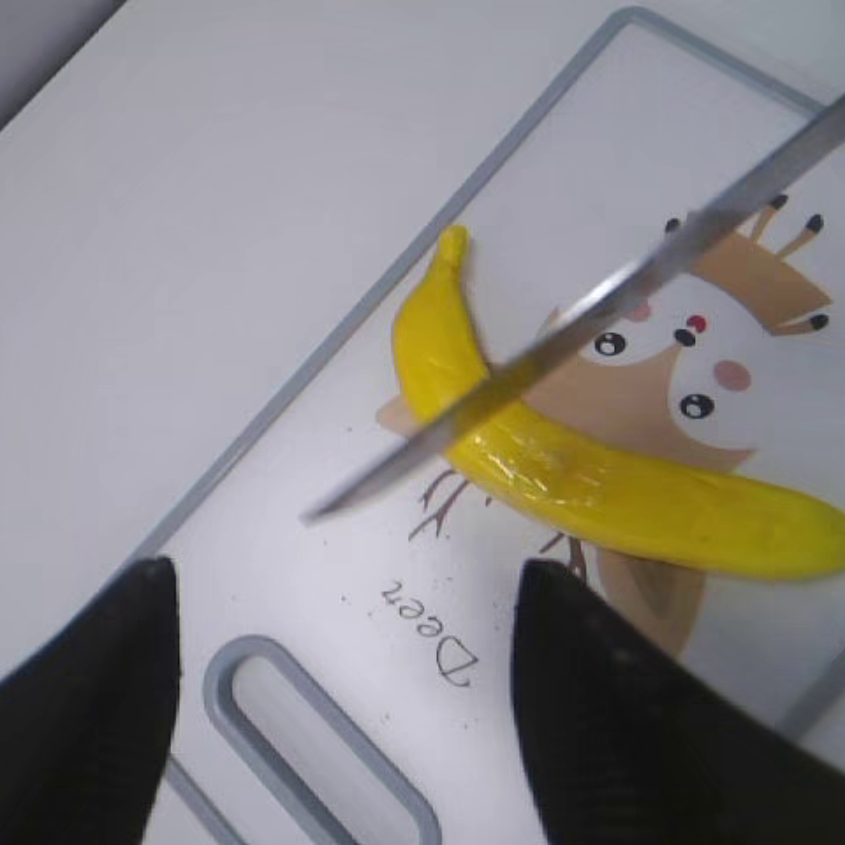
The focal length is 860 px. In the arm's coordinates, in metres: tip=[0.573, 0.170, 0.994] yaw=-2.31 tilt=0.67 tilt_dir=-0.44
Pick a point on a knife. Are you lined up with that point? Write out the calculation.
Knife: at (643, 277)
Where the gripper would land if lowered vertically: (467, 638)
Error right in the image ≈ 0.074 m
Error up in the image ≈ 0.136 m
Image right, in the arm's axes = (cos(yaw), sin(yaw)) = (cos(-2.31), sin(-2.31)) = (-0.674, -0.739)
Image up, in the arm's axes = (-sin(yaw), cos(yaw)) = (0.739, -0.674)
Move = error right × image right + error up × image up = 0.074 × (-0.674, -0.739) + 0.136 × (0.739, -0.674) = (0.051, -0.146) m
Target = tip + move = (0.573, 0.170) + (0.051, -0.146) = (0.624, 0.024) m
Length of the move = √(0.051² + (-0.146)²) = 0.155 m
Lined up (within 0.02 m)? 0.155 ≥ 0.02, so no
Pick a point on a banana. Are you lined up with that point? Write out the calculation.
Banana: at (643, 506)
Where the gripper would land if lowered vertically: (467, 638)
Error right in the image ≈ 0.063 m
Error up in the image ≈ 0.042 m
Image right, in the arm's axes = (cos(yaw), sin(yaw)) = (cos(-2.31), sin(-2.31)) = (-0.674, -0.739)
Image up, in the arm's axes = (-sin(yaw), cos(yaw)) = (0.739, -0.674)
Move = error right × image right + error up × image up = 0.063 × (-0.674, -0.739) + 0.042 × (0.739, -0.674) = (-0.011, -0.075) m
Target = tip + move = (0.573, 0.170) + (-0.011, -0.075) = (0.562, 0.095) m
Length of the move = √((-0.011)² + (-0.075)²) = 0.076 m
Lined up (within 0.02 m)? 0.076 ≥ 0.02, so no
